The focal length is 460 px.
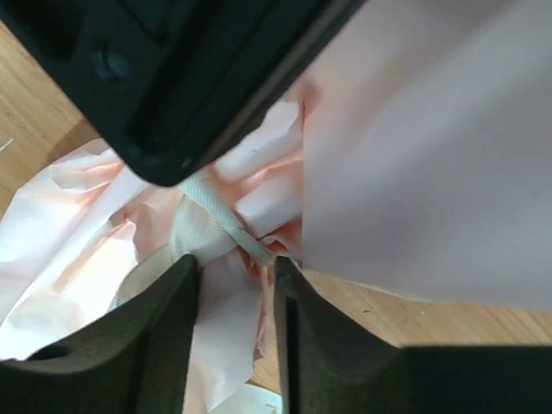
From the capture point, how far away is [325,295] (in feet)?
0.635

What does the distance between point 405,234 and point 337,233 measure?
0.022 m

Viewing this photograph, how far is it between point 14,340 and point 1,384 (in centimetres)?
15.2

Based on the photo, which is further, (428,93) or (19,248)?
(19,248)

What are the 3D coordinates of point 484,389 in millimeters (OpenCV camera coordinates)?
(14, 13, 32)

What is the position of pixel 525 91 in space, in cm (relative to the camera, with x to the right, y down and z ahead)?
(7.6, -3.5, 14.4)

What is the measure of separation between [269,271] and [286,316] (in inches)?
2.20

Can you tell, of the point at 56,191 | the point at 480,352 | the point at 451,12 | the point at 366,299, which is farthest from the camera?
the point at 366,299

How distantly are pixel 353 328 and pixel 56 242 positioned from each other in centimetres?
12.4

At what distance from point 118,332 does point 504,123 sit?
0.416 ft

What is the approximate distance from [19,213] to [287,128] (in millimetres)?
106

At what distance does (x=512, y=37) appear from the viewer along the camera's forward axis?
0.465 feet

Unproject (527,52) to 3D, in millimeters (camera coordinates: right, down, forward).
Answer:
(76, -47, 142)

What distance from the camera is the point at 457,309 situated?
0.615ft

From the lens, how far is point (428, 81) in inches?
5.75

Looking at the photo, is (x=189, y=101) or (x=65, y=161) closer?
(x=189, y=101)

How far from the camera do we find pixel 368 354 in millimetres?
73

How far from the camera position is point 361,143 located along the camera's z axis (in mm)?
148

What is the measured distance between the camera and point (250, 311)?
14.9 centimetres

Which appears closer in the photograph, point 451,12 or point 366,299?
point 451,12

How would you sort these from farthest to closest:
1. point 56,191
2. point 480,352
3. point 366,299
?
1. point 366,299
2. point 56,191
3. point 480,352

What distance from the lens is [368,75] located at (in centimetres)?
14.8

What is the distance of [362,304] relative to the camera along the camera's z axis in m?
0.193
